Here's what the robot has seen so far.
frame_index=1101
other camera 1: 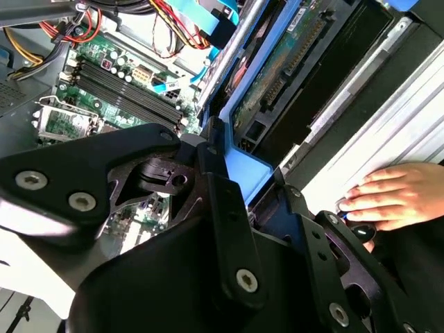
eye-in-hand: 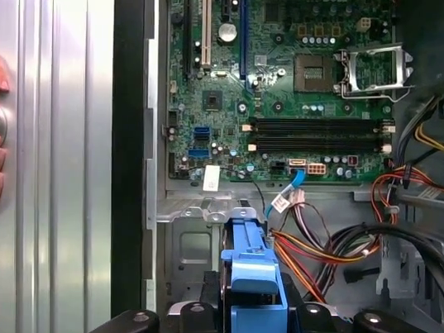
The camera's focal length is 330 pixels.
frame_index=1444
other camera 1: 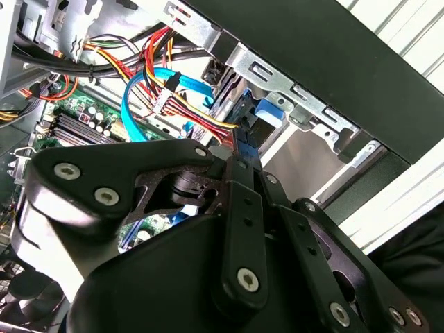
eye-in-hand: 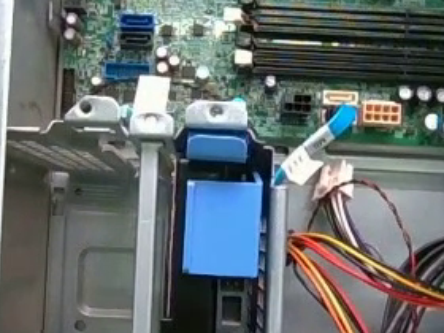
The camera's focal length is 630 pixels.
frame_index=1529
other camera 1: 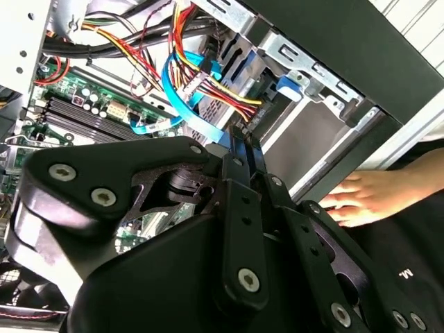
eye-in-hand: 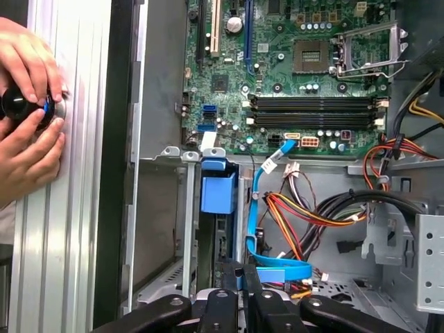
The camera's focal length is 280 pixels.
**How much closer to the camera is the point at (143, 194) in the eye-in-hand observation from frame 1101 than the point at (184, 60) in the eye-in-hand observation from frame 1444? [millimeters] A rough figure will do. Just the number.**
114

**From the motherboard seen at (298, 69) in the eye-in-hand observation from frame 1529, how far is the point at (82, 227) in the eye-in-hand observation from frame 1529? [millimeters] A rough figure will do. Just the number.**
370

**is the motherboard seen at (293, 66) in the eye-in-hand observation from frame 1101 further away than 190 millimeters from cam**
yes

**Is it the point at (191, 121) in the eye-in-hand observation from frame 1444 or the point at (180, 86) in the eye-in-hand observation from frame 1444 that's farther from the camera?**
point at (180, 86) in the eye-in-hand observation from frame 1444

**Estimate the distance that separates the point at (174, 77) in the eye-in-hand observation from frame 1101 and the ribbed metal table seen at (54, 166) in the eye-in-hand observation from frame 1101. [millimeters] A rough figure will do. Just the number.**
175

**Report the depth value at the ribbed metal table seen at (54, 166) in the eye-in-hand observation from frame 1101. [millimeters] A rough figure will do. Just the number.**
380

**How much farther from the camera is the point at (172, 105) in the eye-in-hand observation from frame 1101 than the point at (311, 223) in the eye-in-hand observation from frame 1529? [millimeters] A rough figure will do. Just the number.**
71

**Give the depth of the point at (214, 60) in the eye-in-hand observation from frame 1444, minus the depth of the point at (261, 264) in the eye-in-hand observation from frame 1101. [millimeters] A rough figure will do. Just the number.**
189

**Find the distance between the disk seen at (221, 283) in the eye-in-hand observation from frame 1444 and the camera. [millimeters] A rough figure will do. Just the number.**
176

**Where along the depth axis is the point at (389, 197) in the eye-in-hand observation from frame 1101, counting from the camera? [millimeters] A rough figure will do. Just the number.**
338

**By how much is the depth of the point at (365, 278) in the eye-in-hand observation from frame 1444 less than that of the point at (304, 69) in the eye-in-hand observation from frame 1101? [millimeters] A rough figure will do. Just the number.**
99

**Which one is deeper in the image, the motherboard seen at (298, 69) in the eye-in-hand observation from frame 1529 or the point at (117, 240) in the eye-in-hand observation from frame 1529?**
motherboard seen at (298, 69) in the eye-in-hand observation from frame 1529

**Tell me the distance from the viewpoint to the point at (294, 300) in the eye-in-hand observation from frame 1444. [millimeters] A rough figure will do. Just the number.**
322

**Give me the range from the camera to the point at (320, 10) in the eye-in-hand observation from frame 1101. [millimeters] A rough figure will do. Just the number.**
351

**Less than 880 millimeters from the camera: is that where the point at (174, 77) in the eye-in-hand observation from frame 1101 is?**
yes

